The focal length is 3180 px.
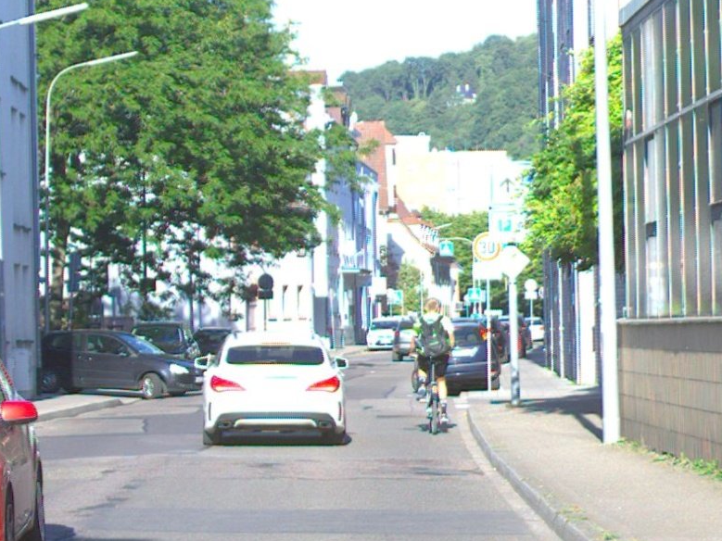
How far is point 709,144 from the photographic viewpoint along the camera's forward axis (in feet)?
98.0

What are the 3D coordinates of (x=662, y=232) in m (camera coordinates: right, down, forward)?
(3.22, -0.40, 33.89)

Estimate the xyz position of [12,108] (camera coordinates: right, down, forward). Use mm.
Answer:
(-6547, -3017, 60208)

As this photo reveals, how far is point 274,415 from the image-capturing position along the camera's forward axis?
3841 centimetres

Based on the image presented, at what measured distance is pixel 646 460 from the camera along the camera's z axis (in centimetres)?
3153

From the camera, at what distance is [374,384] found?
3885cm

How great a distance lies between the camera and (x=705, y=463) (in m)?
29.4

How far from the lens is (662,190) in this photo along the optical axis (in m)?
33.9

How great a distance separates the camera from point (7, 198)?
59519 millimetres

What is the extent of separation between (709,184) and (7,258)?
31862 millimetres

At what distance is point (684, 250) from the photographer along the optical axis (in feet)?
105

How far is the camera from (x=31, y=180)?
62236 millimetres

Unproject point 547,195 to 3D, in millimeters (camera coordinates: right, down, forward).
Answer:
(2917, -1178, 49675)
